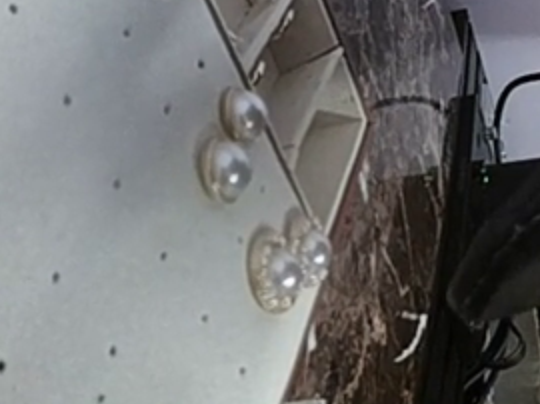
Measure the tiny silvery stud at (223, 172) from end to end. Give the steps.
Actual size ~ 1.0 cm
Edge pixels: (215, 196), (233, 143)
Size in the image = sqrt((233 - 215)**2 + (196 - 143)**2) = 56 px
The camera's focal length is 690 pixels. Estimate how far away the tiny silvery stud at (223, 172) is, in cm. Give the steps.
Depth = focal length * actual size / size in the image = 690 * 1.0 / 56 = 12.3 cm
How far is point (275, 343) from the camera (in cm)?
13.0
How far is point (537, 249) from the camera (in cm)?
8.4
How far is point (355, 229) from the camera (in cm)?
24.7
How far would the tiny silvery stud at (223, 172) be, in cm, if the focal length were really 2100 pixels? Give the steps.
Depth = focal length * actual size / size in the image = 2100 * 1.0 / 56 = 37.5 cm
